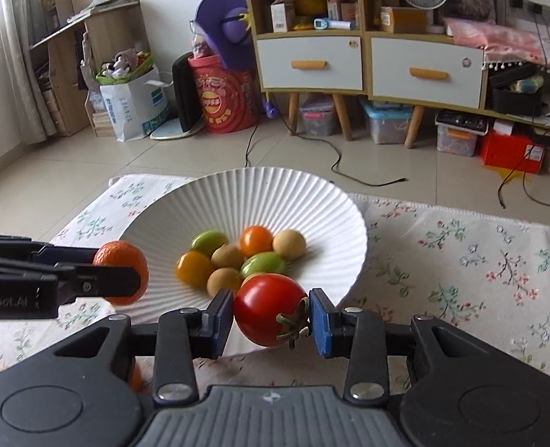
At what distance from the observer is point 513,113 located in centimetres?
76.9

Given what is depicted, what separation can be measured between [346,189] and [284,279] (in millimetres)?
814

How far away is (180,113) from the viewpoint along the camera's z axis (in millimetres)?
1264

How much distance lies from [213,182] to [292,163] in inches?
30.46

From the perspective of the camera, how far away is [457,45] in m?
0.742

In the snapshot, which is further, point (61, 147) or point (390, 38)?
point (61, 147)

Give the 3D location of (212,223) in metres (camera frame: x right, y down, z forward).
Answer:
(-0.059, 0.000, 0.306)

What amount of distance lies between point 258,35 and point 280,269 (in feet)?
3.257

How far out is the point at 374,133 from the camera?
1.086 m

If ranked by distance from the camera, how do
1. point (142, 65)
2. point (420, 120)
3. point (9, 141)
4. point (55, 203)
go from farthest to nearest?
1. point (9, 141)
2. point (142, 65)
3. point (55, 203)
4. point (420, 120)

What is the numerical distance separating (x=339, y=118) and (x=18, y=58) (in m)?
1.960

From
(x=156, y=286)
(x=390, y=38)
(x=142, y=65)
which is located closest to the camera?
(x=156, y=286)

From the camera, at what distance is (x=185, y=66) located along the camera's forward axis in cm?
118.8

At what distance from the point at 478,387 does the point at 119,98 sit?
63.23 inches

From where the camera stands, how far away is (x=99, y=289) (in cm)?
15.5

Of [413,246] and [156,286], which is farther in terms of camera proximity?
[413,246]

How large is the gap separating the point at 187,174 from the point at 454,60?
38.10 inches

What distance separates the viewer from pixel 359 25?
853 mm

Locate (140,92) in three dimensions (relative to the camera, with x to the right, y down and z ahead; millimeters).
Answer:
(-627, -612, 1346)

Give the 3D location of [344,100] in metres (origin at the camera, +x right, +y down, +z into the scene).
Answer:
(0.241, -0.426, 1.059)

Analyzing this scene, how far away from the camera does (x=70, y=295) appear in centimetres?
13.5

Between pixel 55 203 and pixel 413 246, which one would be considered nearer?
pixel 413 246

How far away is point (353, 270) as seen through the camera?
0.209m
